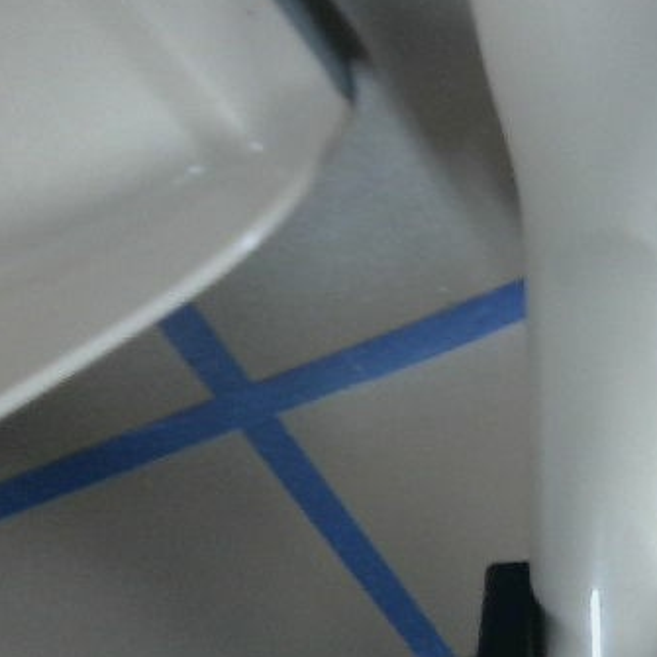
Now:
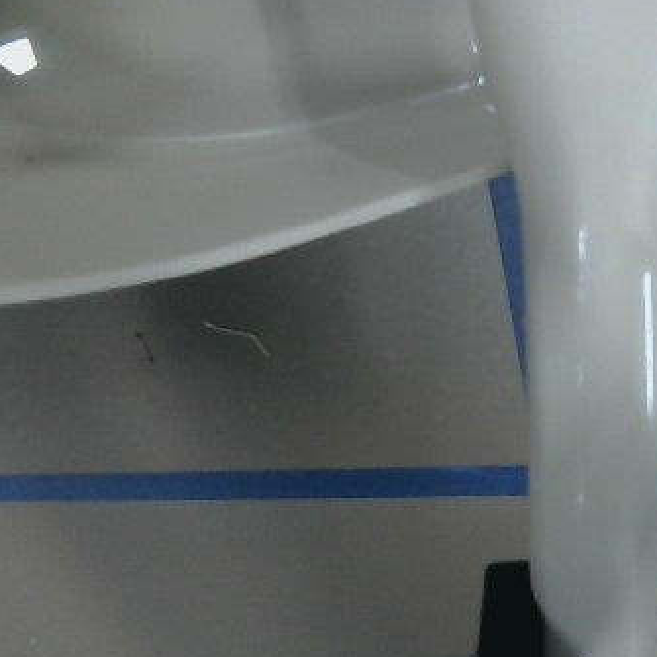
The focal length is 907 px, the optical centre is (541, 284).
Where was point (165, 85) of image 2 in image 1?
out of view
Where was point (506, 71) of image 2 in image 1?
moved
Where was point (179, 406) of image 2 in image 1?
out of view
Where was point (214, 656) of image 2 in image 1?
out of view
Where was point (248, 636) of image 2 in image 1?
out of view
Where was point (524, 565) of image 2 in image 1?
on the gripper
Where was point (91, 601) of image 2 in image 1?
out of view
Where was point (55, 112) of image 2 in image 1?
out of view
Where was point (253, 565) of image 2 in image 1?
out of view
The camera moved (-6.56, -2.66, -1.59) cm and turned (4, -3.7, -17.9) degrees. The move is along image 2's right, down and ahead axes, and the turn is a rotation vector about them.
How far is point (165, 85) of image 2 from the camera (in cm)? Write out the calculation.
In image 1: out of view, so can't triangulate
Depth ≈ 18.4 cm
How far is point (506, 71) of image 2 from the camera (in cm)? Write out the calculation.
In image 1: it moved, so can't triangulate
Depth ≈ 12.4 cm
